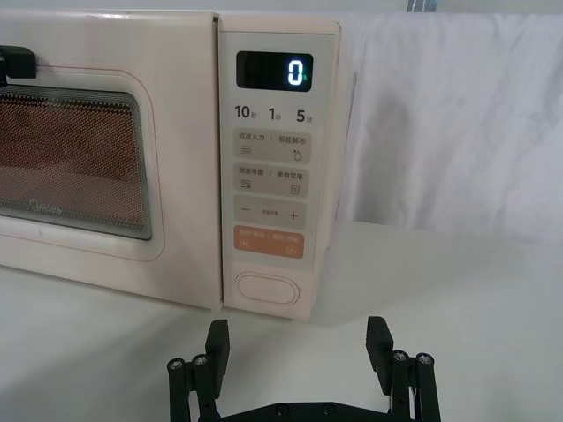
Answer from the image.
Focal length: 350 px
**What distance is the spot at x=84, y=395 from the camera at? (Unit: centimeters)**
Roughly 24.6 cm.

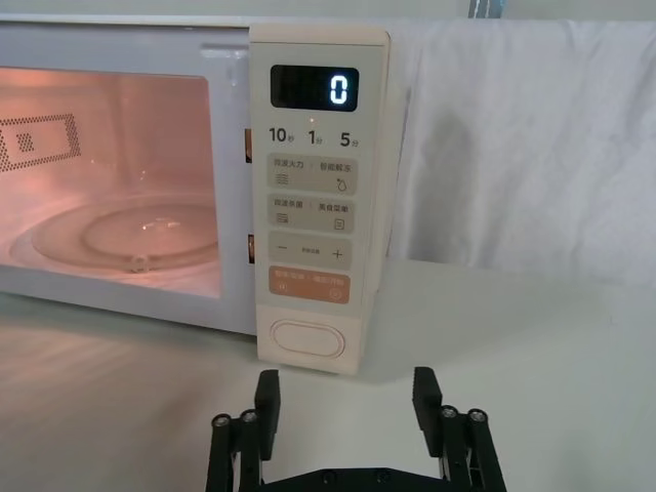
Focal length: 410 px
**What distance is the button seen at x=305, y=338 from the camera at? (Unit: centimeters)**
Roughly 30.5 cm.

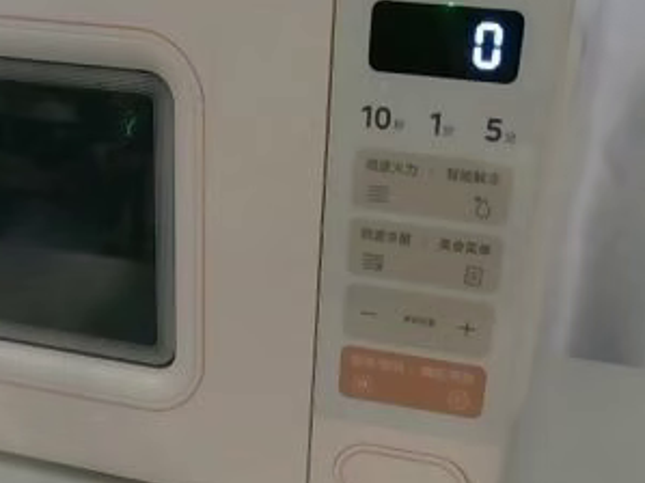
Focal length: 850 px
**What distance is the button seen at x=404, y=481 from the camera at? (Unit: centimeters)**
Roughly 34.8 cm.

